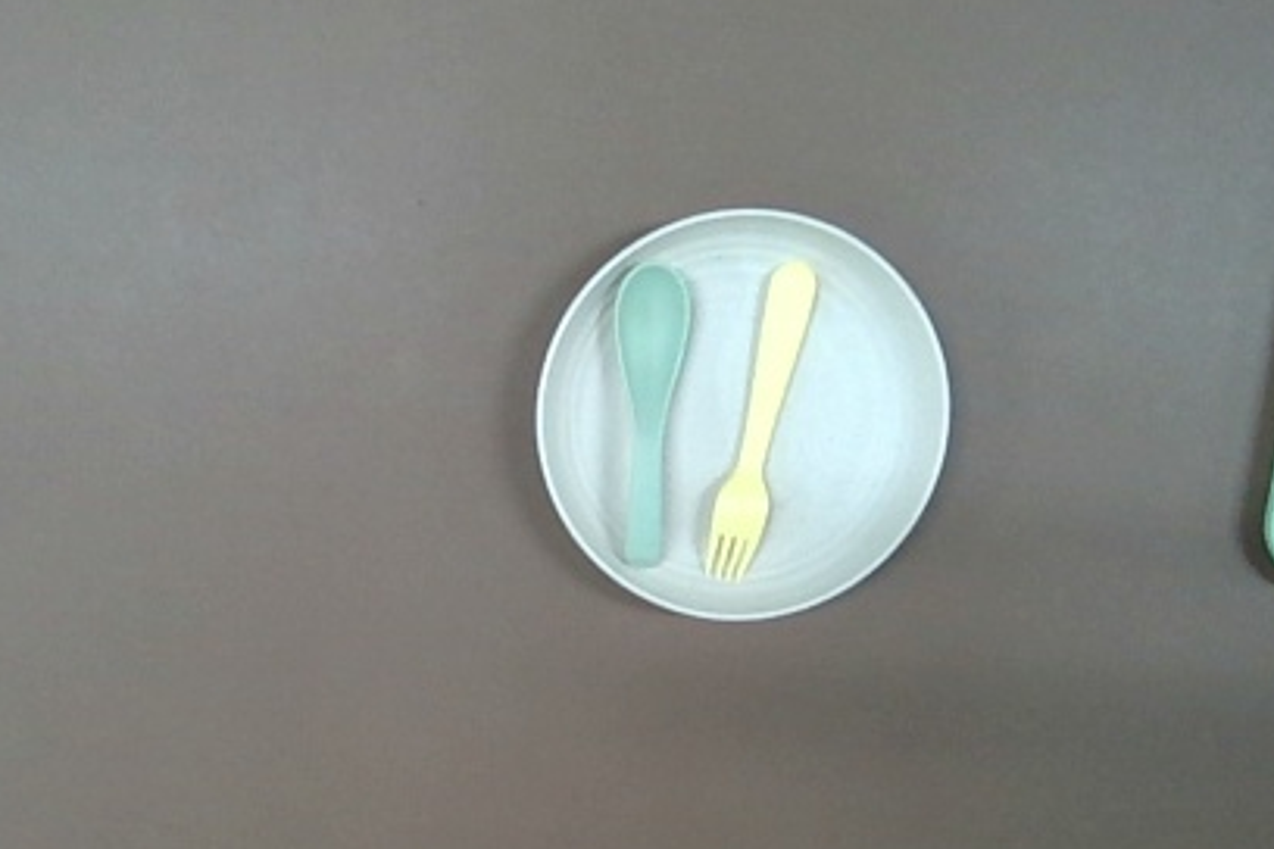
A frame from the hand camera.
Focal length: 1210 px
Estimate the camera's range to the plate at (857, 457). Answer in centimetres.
Around 61.0 centimetres.
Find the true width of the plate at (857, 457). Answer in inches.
Around 8.0 inches.
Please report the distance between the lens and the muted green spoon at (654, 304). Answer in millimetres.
Around 591 millimetres.
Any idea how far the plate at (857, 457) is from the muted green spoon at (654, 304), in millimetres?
Around 130 millimetres.
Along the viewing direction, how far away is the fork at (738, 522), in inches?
Around 24.0 inches.
